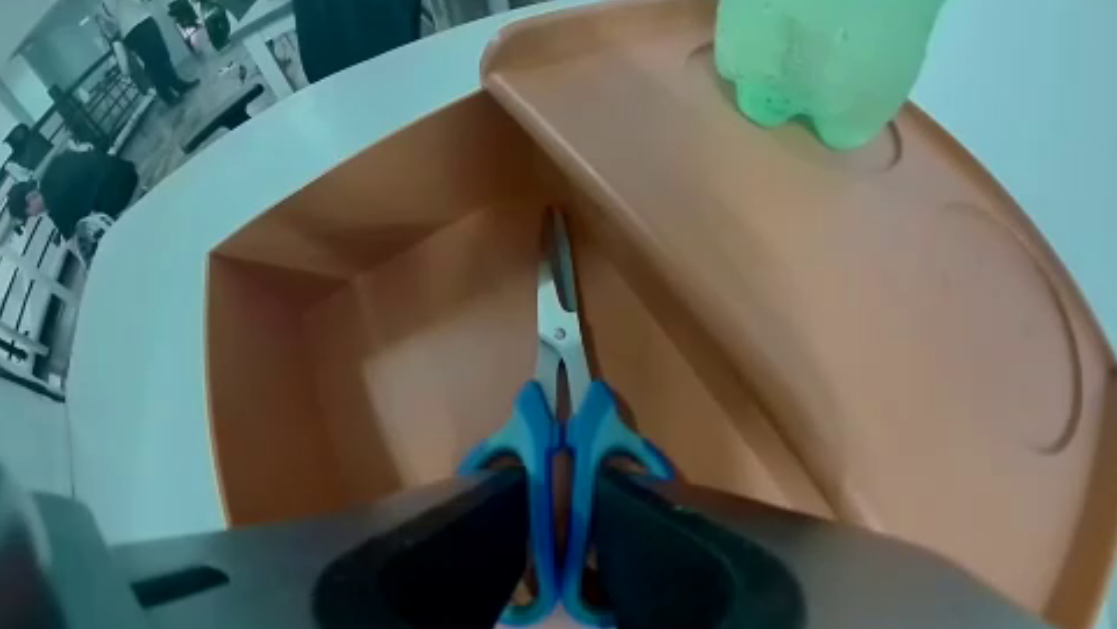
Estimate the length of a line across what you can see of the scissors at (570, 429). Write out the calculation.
Real span ≈ 5.5 cm
Endpoints: (512, 410), (666, 462)
Span in the image = √((666 - 512)² + (462 - 410)²) = 163 px
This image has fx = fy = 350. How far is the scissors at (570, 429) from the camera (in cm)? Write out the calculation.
Distance = focal length · real span / span in the image = 350 · 5.5 / 163 = 11.8 cm
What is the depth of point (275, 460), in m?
0.09
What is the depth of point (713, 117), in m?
0.09
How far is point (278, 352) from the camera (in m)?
0.11
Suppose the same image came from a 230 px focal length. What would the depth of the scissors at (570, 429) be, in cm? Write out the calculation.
Distance = focal length · real span / span in the image = 230 · 5.5 / 163 = 7.8 cm
